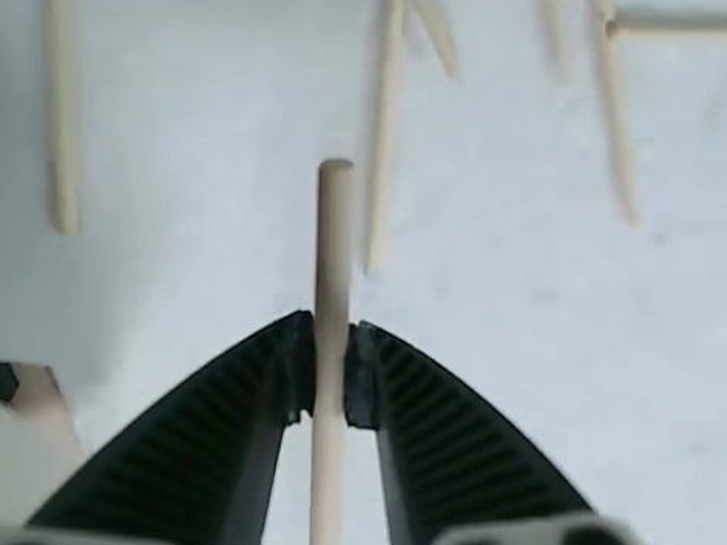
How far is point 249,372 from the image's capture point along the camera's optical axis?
11.6cm

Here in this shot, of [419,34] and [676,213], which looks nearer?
[419,34]

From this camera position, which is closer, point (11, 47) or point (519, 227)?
point (11, 47)

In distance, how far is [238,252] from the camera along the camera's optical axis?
0.213m

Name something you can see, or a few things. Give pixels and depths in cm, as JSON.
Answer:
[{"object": "single wooden chopstick", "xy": [335, 236], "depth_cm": 13.2}]

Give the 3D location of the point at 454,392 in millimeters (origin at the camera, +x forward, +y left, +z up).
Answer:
(110, -14, -19)

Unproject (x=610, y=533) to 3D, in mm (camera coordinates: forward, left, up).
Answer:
(79, -27, -29)

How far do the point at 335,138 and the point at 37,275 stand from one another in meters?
0.095

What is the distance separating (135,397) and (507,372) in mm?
126

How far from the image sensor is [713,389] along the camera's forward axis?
272mm

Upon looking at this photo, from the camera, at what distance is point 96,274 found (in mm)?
207

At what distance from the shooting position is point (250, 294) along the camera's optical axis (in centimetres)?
21.9

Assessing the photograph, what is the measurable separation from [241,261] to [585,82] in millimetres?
122

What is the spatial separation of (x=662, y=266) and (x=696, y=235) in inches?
0.64

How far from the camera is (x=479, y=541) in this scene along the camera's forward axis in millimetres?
79

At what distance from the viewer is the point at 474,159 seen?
0.719 ft

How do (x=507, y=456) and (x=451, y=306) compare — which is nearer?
(x=507, y=456)

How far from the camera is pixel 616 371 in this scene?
259 mm
